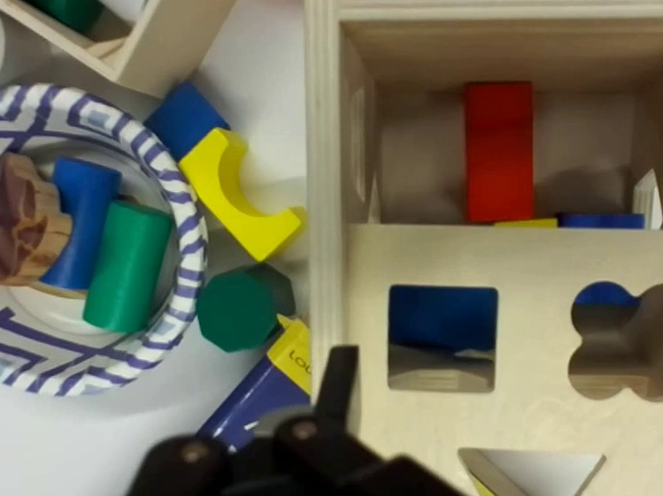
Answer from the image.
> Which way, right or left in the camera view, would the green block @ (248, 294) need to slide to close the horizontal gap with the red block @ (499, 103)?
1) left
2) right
2
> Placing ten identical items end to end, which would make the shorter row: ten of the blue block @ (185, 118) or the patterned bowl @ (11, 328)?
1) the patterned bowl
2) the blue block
2
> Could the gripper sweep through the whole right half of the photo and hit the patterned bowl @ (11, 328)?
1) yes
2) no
2
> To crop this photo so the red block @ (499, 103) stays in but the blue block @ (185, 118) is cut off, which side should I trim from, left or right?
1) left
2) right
1
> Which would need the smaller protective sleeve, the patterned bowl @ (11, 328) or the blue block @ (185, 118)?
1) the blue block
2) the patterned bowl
1
